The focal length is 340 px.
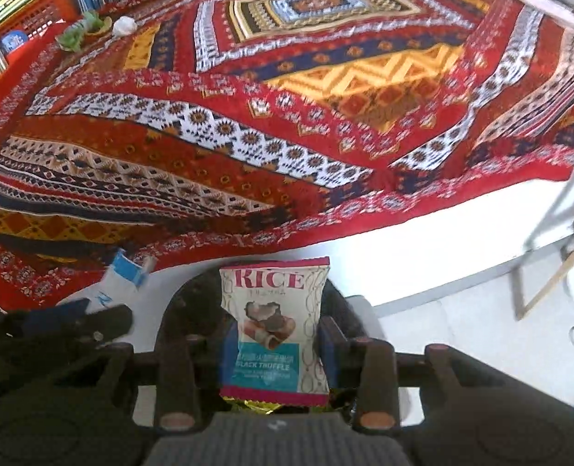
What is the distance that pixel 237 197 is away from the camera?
13.09 inches

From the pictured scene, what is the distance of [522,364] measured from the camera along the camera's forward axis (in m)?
0.696

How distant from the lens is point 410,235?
1.743 feet

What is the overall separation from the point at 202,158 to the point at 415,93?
0.660 ft

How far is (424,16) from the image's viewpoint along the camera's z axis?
0.320 meters

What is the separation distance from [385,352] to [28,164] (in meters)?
0.357

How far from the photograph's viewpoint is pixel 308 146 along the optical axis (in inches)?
12.18

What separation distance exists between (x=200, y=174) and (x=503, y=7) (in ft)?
1.644

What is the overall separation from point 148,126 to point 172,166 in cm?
4.3

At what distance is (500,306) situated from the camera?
0.789 meters

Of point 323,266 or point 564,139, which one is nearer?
point 323,266

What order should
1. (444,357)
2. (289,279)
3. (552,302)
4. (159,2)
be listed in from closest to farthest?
1. (444,357)
2. (289,279)
3. (159,2)
4. (552,302)

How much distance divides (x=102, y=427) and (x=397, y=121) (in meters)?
0.325

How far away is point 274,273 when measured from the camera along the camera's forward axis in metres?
0.153

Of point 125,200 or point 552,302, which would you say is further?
point 552,302

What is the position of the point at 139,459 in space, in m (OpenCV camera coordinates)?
(-0.024, 0.037, 0.043)

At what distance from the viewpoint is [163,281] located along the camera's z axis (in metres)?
0.500

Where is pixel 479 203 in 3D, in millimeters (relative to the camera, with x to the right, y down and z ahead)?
(329, -51, 520)

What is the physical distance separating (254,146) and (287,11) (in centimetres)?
22.1

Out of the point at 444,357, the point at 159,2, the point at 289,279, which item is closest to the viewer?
the point at 444,357

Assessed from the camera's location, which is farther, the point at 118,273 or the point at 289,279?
the point at 118,273

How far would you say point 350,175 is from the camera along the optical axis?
0.354 metres

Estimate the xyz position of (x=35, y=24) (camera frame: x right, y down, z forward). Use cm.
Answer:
(-58.1, -49.5, 52.5)
